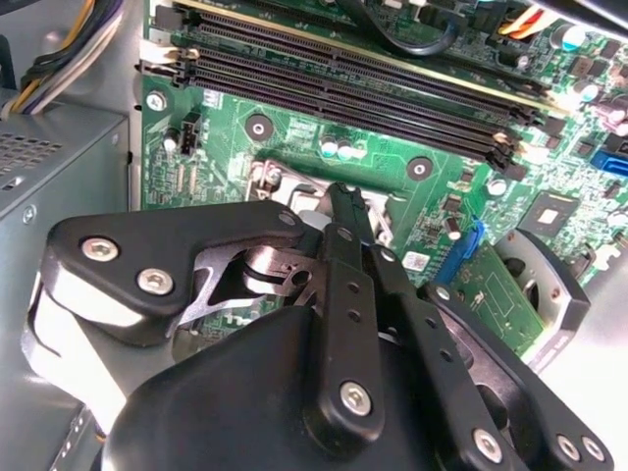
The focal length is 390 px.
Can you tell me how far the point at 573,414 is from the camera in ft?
0.30

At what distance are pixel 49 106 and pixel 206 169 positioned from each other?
0.228ft

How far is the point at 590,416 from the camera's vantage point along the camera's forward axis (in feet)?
0.93

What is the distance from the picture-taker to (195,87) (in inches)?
6.33

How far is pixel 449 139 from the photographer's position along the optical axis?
0.17 metres

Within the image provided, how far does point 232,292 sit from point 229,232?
0.02 metres

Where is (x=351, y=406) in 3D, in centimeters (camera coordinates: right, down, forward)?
(0.6, 2.8, 6.1)

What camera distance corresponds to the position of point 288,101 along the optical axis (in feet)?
0.52

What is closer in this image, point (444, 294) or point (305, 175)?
point (444, 294)

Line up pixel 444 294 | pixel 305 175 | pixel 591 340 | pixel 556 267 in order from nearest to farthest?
pixel 444 294, pixel 556 267, pixel 305 175, pixel 591 340

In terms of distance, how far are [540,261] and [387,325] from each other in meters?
0.09

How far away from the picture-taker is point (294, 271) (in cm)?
11.5

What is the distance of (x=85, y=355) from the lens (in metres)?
0.07

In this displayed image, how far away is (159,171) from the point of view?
183mm

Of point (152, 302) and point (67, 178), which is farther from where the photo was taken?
point (67, 178)

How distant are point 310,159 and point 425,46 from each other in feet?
0.24

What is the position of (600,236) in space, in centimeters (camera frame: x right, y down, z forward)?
(14.9, 0.2, 20.0)

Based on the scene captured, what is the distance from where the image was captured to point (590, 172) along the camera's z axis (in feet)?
0.59

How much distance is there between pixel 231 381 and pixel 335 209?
0.284ft

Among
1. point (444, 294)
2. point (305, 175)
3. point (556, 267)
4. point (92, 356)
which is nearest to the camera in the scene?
point (92, 356)

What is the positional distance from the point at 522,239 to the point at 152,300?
0.15 metres

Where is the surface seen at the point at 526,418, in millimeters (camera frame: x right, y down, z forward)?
(49, 42, 88)

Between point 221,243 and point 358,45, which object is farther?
point 358,45
